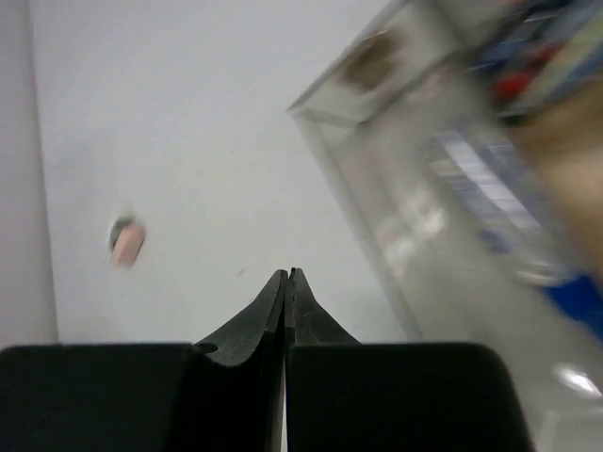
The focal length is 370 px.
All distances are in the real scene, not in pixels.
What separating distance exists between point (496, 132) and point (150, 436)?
20.9 cm

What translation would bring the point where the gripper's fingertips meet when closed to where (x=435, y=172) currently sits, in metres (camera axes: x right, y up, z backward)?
(0.082, 0.052, -0.066)

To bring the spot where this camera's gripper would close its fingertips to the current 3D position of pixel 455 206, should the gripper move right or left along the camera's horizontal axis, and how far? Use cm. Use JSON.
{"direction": "right", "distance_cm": 9.1}

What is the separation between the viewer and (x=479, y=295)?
0.205m

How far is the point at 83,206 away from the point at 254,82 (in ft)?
1.301

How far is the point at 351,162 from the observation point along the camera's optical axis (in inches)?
9.92

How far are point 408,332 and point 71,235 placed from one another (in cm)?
58.1

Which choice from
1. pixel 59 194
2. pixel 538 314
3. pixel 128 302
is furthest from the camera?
pixel 59 194

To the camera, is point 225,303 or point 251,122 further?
point 225,303

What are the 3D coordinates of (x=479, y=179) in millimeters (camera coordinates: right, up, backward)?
(95, 27, -200)

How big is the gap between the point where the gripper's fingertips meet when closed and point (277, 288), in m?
0.032

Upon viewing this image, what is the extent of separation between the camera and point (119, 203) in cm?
48.0

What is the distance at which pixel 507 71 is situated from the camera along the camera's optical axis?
0.602ft

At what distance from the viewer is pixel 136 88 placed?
42.7 centimetres

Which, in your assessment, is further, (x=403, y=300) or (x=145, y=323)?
(x=145, y=323)

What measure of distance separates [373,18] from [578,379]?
0.756 ft

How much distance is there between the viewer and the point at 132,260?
463mm

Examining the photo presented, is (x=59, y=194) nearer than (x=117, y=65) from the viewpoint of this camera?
No

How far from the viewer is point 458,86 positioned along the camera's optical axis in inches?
7.99

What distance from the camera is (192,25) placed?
0.350 m

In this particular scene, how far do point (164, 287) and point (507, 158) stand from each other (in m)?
0.367

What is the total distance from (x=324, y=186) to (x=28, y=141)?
65.7 cm

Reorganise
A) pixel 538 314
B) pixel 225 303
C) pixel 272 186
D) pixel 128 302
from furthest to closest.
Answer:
pixel 128 302, pixel 225 303, pixel 272 186, pixel 538 314

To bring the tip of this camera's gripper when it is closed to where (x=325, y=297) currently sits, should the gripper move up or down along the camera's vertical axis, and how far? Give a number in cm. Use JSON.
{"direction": "down", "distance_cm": 3.1}

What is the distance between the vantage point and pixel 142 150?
1.409 ft

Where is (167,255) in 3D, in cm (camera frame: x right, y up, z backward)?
(-15.1, -3.0, -41.4)

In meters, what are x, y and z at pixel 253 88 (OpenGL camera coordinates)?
(-0.041, 0.116, -0.306)
